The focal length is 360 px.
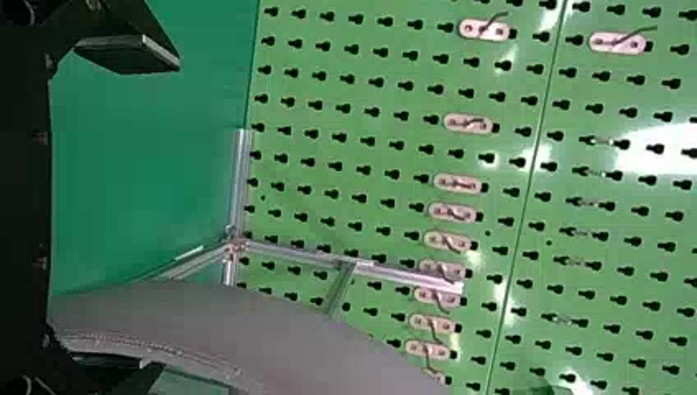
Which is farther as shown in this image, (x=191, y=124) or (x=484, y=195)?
(x=484, y=195)

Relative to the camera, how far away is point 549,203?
1.887 feet

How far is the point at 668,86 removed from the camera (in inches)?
21.74

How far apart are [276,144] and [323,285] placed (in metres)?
0.27

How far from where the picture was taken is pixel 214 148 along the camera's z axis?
1.819 feet

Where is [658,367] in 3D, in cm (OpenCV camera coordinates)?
(50.8, 27.4, 57.6)

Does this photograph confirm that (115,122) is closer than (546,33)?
Yes

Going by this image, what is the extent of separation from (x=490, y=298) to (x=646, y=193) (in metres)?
0.29

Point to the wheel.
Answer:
[239, 338]

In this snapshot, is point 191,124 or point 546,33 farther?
point 546,33

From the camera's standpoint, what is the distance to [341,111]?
0.61m

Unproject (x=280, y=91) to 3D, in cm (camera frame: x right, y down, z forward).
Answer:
(-11.8, -19.0, 62.0)

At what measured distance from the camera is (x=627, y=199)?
1.833ft

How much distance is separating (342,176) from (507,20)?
36.3cm

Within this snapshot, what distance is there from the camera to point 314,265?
0.64 m

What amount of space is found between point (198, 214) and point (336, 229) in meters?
0.23

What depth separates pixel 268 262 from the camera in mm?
658

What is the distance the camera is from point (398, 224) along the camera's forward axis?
0.61m
